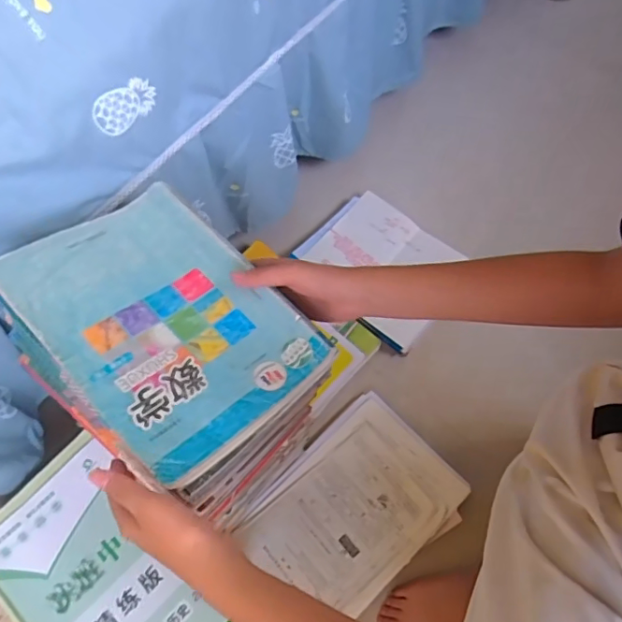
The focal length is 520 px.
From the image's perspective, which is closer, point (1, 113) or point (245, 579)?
point (245, 579)

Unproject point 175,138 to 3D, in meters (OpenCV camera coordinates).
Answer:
(-0.151, -0.193, 0.631)

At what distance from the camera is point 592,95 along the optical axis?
41.84 inches

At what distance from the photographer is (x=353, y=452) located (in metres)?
0.775

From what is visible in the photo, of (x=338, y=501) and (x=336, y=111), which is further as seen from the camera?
(x=336, y=111)

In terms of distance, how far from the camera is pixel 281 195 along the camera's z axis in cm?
87.1

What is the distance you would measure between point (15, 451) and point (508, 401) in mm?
715

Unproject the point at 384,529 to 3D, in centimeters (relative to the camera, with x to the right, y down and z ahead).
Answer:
(11.0, 32.0, 72.3)

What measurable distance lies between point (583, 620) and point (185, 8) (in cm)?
65.7

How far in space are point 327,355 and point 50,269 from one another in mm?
258

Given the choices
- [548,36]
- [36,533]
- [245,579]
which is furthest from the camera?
[548,36]

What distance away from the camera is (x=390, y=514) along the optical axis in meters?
0.729

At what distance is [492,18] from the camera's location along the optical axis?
1.085 m

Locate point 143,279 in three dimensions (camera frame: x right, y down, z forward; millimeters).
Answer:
(-154, -27, 510)

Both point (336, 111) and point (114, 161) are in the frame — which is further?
point (336, 111)

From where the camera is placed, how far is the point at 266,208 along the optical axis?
0.857m

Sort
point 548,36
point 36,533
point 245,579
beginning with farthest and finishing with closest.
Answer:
point 548,36 > point 36,533 > point 245,579

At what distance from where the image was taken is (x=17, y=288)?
1.560 ft

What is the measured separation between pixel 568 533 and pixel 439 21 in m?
0.958

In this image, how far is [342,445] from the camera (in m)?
0.781

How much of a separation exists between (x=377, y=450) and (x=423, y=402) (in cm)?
11.5

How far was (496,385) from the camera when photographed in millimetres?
830

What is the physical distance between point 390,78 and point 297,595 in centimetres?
89.0
